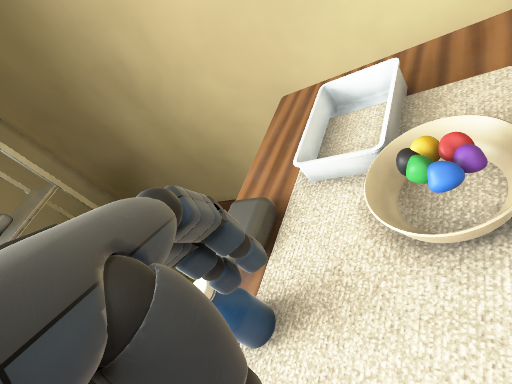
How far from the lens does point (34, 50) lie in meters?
1.387

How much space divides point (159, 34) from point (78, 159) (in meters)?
1.407

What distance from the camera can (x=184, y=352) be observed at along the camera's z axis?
67mm

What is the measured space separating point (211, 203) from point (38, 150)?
8.249 feet

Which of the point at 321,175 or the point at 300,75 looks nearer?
the point at 321,175

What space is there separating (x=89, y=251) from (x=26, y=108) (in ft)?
7.296

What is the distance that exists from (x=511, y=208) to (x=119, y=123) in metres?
1.663

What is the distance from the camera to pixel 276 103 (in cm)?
117.0

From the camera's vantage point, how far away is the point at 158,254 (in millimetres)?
90

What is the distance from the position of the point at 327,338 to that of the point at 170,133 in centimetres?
136.0

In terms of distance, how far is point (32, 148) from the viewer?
7.092ft

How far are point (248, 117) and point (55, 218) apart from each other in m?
1.706

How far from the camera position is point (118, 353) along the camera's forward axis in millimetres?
64

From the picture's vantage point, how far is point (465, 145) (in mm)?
326

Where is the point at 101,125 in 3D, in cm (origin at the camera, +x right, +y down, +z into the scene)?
(-81.4, -35.0, 170.6)

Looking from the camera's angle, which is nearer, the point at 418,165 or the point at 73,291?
the point at 73,291

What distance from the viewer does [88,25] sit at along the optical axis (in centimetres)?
116.9

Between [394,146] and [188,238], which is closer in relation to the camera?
[188,238]

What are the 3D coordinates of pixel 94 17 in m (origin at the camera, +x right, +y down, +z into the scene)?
(-0.563, -0.608, 1.129)

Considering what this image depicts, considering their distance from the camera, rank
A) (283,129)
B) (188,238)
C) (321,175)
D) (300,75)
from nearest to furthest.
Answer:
(188,238)
(321,175)
(283,129)
(300,75)

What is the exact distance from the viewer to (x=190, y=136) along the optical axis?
151.6 centimetres

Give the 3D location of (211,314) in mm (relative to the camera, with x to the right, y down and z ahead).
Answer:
(-10, 29, 76)

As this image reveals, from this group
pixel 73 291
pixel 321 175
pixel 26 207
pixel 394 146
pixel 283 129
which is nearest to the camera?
pixel 73 291
